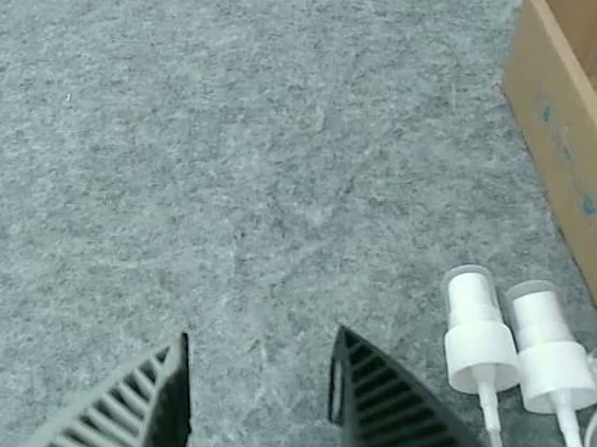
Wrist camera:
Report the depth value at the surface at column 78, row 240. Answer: In camera coordinates, the surface at column 78, row 240 has a depth of 23.9 centimeters.
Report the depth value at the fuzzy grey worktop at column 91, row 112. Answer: In camera coordinates, the fuzzy grey worktop at column 91, row 112 has a depth of 26.8 centimeters.
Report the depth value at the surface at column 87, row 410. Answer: In camera coordinates, the surface at column 87, row 410 has a depth of 10.0 centimeters.
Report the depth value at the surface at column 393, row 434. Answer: In camera coordinates, the surface at column 393, row 434 has a depth of 9.9 centimeters.
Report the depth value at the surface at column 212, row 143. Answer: In camera coordinates, the surface at column 212, row 143 has a depth of 25.7 centimeters.
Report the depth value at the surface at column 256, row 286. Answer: In camera coordinates, the surface at column 256, row 286 has a depth of 22.3 centimeters.
